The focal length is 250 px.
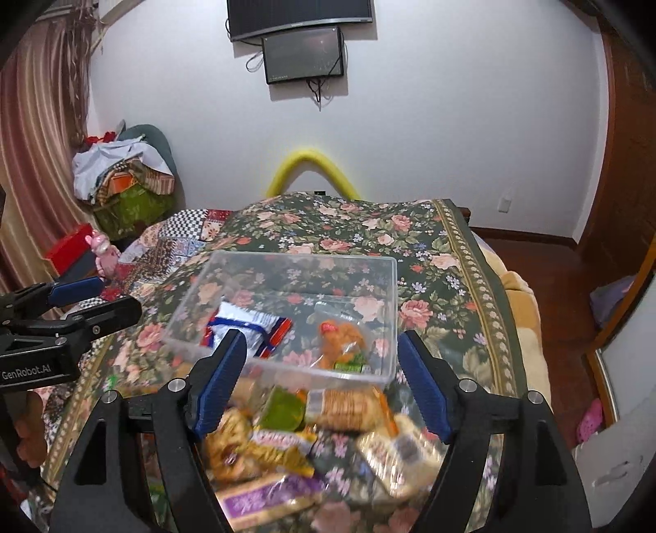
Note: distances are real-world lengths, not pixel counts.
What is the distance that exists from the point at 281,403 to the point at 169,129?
175.7 centimetres

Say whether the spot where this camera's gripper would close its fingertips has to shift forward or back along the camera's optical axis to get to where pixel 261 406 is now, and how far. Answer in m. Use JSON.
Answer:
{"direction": "forward", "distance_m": 0.085}

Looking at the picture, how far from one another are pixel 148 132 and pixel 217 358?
1.81 metres

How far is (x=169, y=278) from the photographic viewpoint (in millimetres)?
471

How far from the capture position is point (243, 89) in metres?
1.09

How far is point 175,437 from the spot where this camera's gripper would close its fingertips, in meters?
0.09

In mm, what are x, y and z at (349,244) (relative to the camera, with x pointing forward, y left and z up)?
(500, -57, 56)

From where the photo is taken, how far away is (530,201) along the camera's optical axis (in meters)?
1.23

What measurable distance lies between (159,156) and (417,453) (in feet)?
5.69

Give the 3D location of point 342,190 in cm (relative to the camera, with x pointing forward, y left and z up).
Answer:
(141.7, -12.6, 47.7)

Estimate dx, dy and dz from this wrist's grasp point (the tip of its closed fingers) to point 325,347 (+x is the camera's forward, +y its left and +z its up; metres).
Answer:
(0.137, -0.004, -0.045)

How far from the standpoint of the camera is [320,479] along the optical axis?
17.9 centimetres

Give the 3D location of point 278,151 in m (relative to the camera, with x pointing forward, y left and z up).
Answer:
(1.322, 0.243, 0.687)

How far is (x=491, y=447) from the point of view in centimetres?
16.7

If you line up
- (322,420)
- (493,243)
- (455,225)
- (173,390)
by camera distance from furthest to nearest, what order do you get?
(493,243) > (455,225) > (322,420) > (173,390)

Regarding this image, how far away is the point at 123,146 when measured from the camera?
3.636 ft

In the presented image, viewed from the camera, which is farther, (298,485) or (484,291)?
(484,291)

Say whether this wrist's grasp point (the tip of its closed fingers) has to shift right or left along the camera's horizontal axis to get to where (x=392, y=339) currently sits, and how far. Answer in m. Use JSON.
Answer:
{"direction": "right", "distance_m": 0.066}

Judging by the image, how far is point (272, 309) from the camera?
360mm

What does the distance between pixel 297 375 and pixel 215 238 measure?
19.06 inches

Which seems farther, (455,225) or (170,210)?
(170,210)

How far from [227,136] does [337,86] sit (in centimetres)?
69.8

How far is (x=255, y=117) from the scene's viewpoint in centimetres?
119.6

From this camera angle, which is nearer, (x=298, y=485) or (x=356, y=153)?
(x=298, y=485)

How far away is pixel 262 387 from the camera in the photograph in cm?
23.4

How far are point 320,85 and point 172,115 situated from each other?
0.95m

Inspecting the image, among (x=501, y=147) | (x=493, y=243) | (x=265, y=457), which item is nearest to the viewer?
(x=265, y=457)
